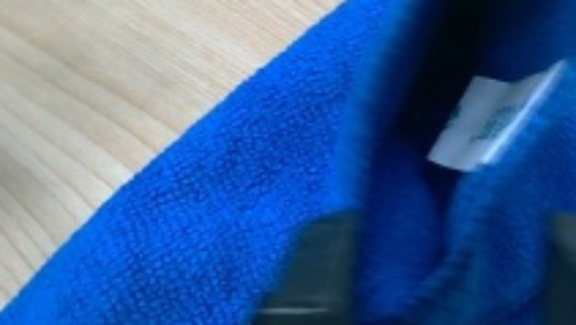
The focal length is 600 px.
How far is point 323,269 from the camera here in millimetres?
79

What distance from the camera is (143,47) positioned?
276 mm

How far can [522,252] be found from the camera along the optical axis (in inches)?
4.38

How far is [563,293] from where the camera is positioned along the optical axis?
79 millimetres

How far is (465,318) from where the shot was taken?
0.097 m

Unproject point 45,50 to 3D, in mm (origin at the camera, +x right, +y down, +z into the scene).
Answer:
(-107, -49, 299)

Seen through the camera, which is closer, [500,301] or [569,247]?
[569,247]

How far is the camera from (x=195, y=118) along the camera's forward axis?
0.232 metres

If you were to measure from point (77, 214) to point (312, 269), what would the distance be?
0.154m

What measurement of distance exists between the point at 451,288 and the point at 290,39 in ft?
0.559

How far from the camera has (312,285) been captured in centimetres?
7.5

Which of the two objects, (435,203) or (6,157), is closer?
(435,203)

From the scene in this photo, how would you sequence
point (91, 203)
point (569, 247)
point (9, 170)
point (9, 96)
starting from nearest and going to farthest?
point (569, 247) < point (91, 203) < point (9, 170) < point (9, 96)

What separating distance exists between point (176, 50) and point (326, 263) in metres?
0.202

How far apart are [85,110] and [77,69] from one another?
3.1 cm

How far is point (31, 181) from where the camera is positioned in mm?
236

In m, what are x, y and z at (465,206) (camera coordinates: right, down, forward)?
(0.029, 0.007, 0.093)

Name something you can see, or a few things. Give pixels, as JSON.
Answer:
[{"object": "white label", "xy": [495, 121]}]
